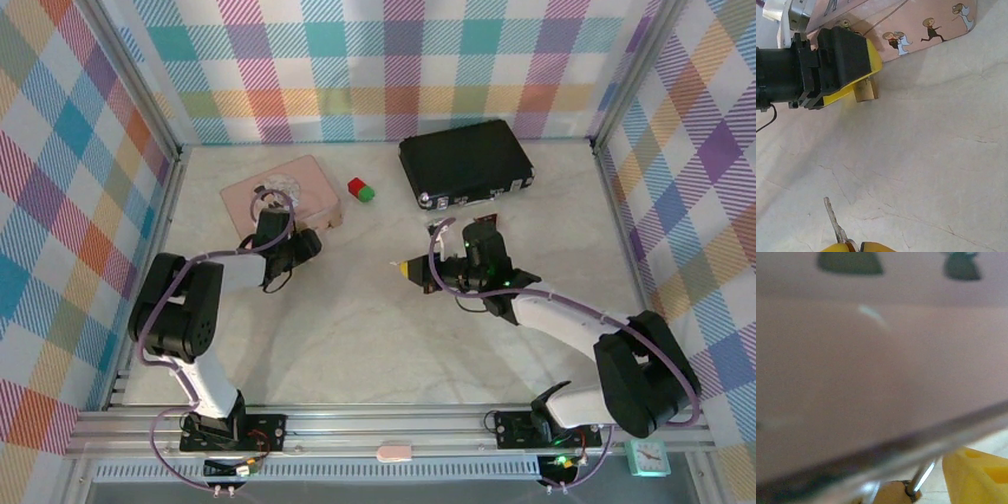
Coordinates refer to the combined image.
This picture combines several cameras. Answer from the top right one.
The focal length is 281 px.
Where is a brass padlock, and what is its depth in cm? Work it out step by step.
Pixel: (865, 91)
Opposite edges: (854, 93), (878, 86)
Apparent size = √((878 − 854)² + (93 − 86)²) = 25 px
Actual size ≈ 3.1 cm
Distance from the camera = focal length × actual size / apparent size = 281 × 3.1 / 25 = 34.8 cm
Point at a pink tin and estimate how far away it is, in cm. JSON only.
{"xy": [920, 15], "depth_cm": 28.4}
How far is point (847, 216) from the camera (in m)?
0.293
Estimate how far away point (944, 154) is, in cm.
25.1
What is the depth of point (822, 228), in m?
0.309
